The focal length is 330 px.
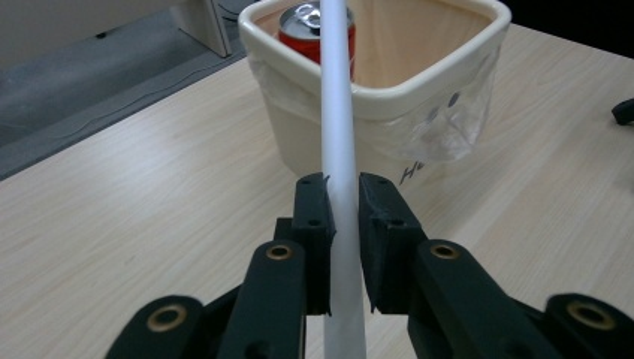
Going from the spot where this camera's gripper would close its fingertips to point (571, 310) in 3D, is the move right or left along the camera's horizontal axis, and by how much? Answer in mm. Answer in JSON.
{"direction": "right", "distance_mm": 34}

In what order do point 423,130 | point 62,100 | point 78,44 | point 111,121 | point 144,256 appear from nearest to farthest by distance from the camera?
1. point 423,130
2. point 144,256
3. point 111,121
4. point 62,100
5. point 78,44

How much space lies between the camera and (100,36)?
1936 mm

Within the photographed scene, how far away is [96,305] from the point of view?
26.7 centimetres

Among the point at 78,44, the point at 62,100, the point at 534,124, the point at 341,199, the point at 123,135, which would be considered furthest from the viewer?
the point at 78,44

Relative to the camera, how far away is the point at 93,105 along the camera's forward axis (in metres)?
1.522

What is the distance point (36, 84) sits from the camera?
1.674 meters

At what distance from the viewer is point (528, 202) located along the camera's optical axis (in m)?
0.301

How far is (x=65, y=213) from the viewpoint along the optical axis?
0.330 m

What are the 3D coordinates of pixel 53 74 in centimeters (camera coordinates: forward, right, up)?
(172.7, -141.7, 56.8)

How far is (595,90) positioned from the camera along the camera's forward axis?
0.395 m

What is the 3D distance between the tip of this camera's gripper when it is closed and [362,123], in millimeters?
96

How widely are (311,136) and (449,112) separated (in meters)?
0.104

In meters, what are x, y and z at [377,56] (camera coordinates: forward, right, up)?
(0.352, 0.066, 0.134)

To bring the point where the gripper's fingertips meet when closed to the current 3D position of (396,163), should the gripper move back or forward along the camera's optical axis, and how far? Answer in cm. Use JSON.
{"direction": "forward", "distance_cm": 12.8}

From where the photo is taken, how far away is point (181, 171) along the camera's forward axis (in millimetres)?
356

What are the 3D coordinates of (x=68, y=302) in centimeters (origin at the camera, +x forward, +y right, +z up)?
(26.9, -20.8, -10.3)

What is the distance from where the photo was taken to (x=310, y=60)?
0.225m

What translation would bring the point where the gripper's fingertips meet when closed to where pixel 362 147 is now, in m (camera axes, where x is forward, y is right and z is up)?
(0.107, 0.021, 0.029)

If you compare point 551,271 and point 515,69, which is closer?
point 551,271

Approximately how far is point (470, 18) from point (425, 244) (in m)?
0.255

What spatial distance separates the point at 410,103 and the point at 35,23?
4.829 ft

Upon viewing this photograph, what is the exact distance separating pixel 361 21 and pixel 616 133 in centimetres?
30.1

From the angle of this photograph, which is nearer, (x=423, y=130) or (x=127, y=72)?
(x=423, y=130)

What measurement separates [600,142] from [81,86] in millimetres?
2032

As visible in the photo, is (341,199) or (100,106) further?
(100,106)
